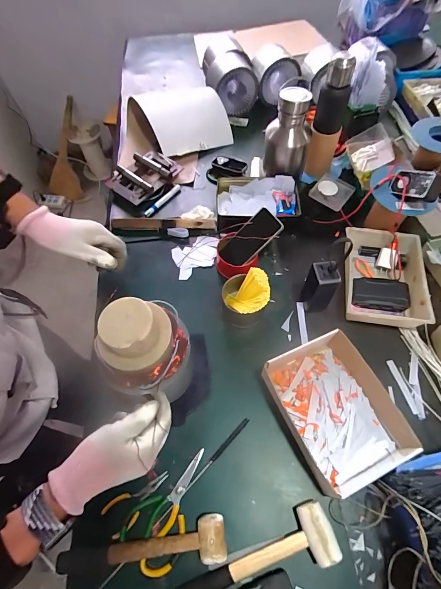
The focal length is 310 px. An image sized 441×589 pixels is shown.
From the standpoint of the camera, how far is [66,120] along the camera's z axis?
201.4 centimetres

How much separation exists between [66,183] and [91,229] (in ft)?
6.384

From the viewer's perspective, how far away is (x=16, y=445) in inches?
18.04

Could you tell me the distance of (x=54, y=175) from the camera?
210.1 centimetres

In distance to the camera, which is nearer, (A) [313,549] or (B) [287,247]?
(A) [313,549]

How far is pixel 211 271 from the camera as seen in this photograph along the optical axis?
790 millimetres

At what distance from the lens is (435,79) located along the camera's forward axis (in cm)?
105.7

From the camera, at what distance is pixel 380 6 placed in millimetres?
1130

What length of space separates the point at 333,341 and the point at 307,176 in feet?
1.795

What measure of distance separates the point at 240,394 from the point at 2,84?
2523mm

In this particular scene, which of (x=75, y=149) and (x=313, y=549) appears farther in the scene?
(x=75, y=149)

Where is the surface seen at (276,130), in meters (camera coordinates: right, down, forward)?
(0.145, -0.425, 0.798)

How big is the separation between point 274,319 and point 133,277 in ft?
1.197

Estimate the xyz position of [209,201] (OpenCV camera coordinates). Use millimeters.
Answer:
(-33, -269, 894)

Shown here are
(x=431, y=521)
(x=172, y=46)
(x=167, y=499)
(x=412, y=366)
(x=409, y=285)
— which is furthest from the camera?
(x=172, y=46)

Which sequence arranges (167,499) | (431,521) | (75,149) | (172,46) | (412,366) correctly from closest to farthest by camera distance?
(431,521) < (167,499) < (412,366) < (172,46) < (75,149)

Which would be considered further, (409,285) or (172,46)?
(172,46)

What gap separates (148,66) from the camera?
1.290 m

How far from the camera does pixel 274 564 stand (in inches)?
19.32

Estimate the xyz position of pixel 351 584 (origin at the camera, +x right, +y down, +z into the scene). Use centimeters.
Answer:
(20.8, 46.0, 48.9)

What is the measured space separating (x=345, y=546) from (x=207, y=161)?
1005 mm

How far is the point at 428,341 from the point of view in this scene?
2.206ft

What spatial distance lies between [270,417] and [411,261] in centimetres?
51.0
